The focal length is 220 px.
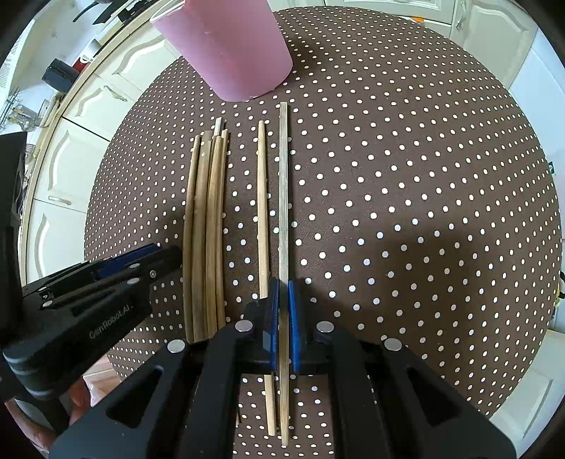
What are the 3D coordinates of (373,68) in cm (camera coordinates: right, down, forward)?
(7.4, -13.1, 12.8)

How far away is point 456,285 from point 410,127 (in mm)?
105

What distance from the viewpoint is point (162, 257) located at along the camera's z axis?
131 mm

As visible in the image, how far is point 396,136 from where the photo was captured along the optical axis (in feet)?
0.38

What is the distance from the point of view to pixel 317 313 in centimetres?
8.8

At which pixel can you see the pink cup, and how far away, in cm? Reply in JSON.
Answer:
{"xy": [229, 46], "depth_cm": 10.4}

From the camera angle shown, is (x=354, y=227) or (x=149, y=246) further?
(x=149, y=246)

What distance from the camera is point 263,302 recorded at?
9.6 centimetres

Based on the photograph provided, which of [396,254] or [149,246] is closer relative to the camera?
[396,254]

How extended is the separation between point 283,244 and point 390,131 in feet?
0.33

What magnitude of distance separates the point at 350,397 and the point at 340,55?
0.725 feet

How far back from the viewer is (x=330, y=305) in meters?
0.12

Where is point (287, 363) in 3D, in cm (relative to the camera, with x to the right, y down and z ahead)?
(0.3, 8.0, 11.2)

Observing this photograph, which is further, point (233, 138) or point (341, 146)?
point (233, 138)

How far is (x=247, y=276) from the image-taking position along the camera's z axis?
0.13 meters

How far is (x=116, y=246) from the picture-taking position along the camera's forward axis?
0.19 m

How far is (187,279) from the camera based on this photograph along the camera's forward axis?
0.14 metres

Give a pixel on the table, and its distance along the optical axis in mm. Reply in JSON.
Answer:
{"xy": [423, 176], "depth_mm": 109}
